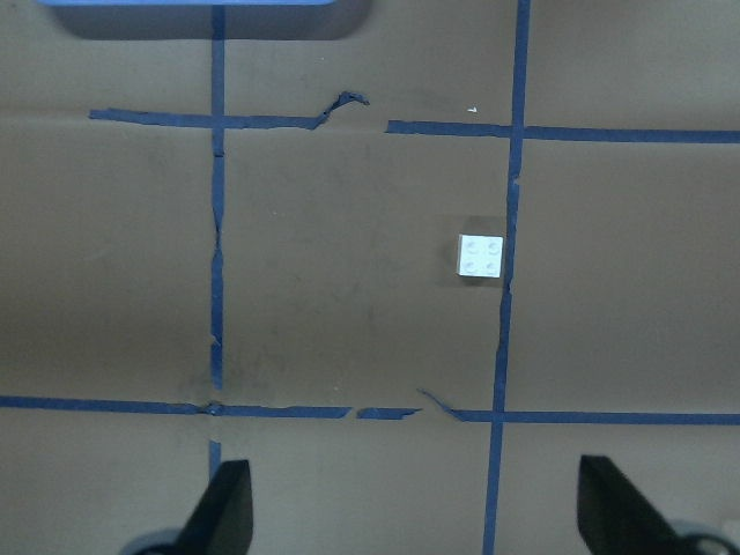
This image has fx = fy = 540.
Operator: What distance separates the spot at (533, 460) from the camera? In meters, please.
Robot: 0.459 meters
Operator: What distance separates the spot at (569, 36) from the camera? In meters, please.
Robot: 0.421 meters
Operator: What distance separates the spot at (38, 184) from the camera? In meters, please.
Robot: 0.431 meters
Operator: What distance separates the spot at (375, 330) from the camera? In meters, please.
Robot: 0.446 meters
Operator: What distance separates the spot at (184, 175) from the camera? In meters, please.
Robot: 0.431 meters
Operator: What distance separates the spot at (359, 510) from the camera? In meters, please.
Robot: 0.464 meters
